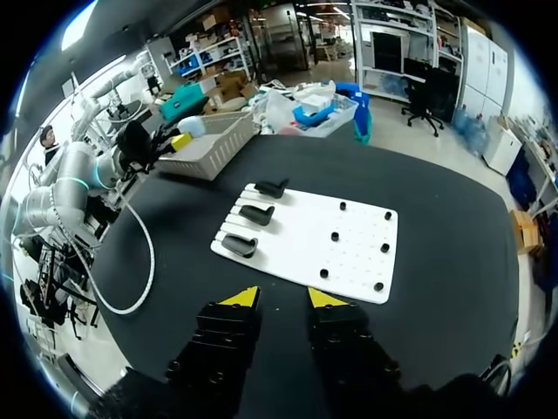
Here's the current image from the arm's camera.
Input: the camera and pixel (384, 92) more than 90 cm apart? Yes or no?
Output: Yes
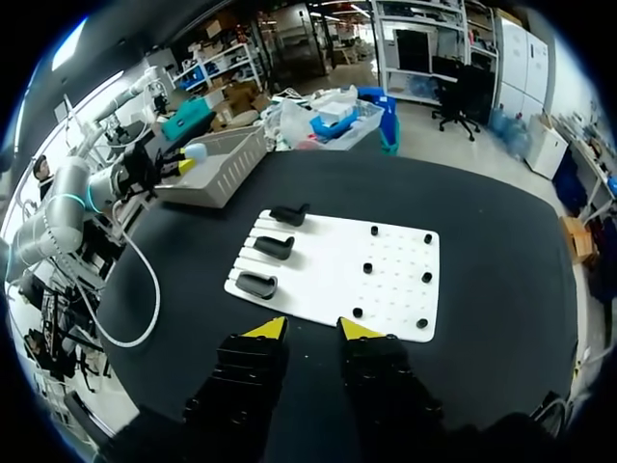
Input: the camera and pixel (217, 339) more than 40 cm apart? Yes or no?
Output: No
